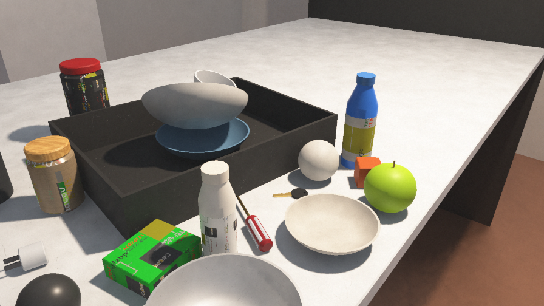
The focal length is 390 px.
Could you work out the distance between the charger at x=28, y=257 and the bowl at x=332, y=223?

37.5cm.

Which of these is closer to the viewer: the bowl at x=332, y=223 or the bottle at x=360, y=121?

The bowl.

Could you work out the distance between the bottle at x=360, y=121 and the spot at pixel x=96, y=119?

46.9cm.

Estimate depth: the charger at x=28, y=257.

45.0cm.

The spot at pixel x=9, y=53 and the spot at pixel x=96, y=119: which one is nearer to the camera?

The spot at pixel x=96, y=119.

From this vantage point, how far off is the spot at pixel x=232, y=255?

42.8cm.

